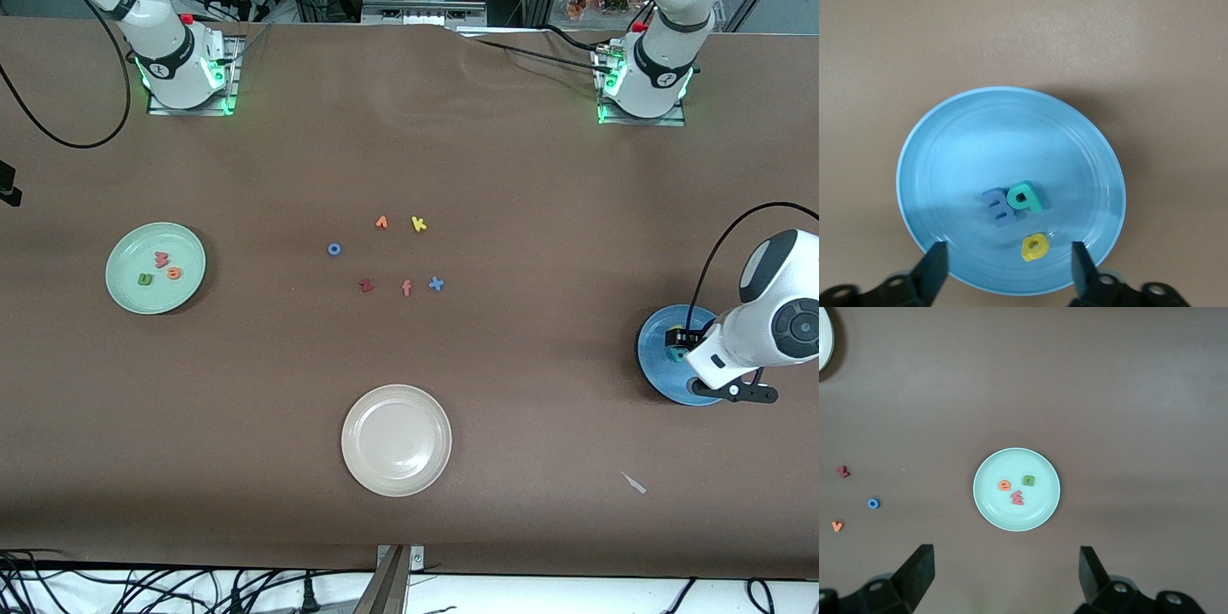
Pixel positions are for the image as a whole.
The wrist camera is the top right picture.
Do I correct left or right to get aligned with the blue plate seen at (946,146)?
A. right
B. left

B

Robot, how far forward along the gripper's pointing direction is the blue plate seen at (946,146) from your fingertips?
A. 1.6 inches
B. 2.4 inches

B

